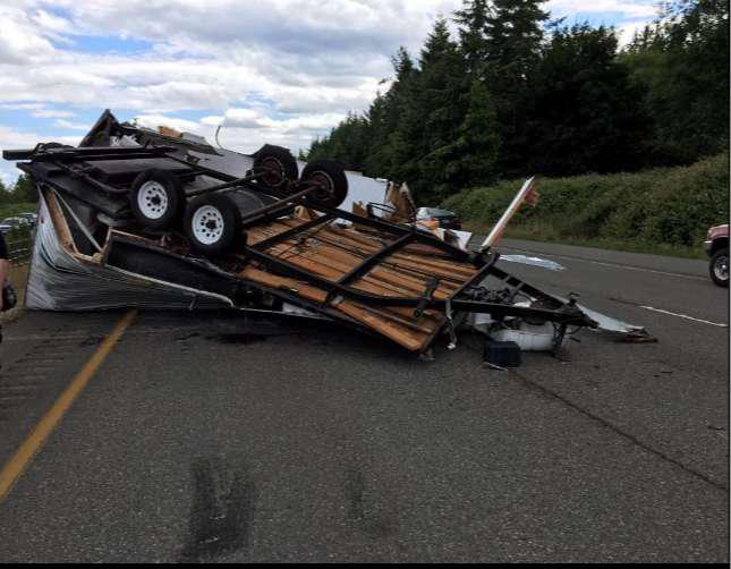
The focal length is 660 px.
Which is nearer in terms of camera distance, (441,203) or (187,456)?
(187,456)

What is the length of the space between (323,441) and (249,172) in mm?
6025

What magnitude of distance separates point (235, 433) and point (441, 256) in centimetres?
383

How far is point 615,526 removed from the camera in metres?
3.20

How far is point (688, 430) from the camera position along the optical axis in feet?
14.5

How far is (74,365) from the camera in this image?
6.14 meters

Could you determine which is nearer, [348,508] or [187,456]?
[348,508]

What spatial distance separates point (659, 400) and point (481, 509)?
93.6 inches

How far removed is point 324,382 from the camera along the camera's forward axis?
18.2 feet

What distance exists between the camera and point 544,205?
102 feet

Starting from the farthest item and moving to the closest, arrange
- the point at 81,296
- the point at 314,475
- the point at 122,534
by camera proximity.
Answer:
the point at 81,296
the point at 314,475
the point at 122,534

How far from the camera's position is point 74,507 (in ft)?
11.3

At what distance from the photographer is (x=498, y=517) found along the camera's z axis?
329cm

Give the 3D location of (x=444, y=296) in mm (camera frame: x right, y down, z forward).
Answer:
(767, 115, 6359)

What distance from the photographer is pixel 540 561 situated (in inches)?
114

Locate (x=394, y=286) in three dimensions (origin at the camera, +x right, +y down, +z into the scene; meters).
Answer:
(0.30, 0.02, 6.70)

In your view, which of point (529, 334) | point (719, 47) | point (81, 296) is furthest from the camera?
point (719, 47)

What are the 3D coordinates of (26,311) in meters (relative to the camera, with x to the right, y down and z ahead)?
(-4.50, 0.35, 8.74)

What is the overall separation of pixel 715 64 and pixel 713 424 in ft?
117

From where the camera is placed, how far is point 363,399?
5.09 meters

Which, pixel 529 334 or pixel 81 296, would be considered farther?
pixel 81 296

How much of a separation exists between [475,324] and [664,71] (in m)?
38.4

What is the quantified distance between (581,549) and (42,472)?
302cm
